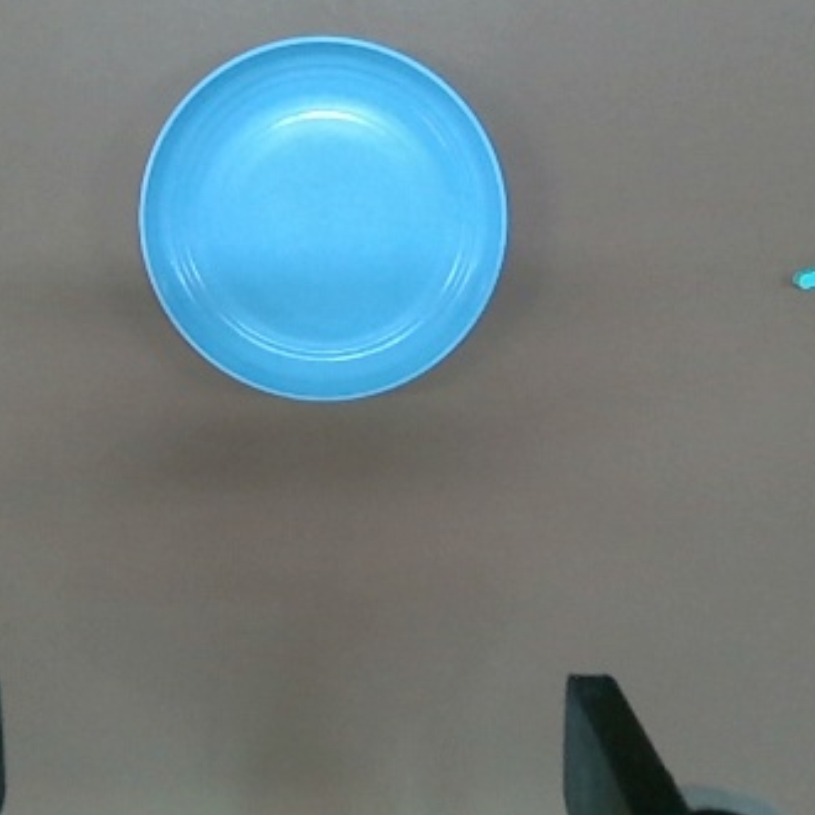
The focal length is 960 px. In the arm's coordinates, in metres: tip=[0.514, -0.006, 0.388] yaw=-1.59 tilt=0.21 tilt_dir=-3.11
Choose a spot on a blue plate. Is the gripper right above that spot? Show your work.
Blue plate: pixel (324, 211)
Going straight down, the gripper lands at: (318, 237)
Offset right in the image ≈ 0.004 m
Offset up in the image ≈ 0.015 m
Image right, in the arm's axes = (cos(yaw), sin(yaw)) = (cos(-1.59), sin(-1.59)) = (-0.019, -1.000)
Image up, in the arm's axes = (-sin(yaw), cos(yaw)) = (1.000, -0.019)
Move = offset right × image right + offset up × image up = 0.004 × (-0.019, -1.000) + 0.015 × (1.000, -0.019) = (0.015, -0.004) m
Goal = tip + move = (0.514, -0.006) + (0.015, -0.004) = (0.529, -0.010) m
Length of the move = √(0.015² + (-0.004)²) = 0.016 m
Lined up (within 0.02 m)? 0.016 < 0.02, so yes
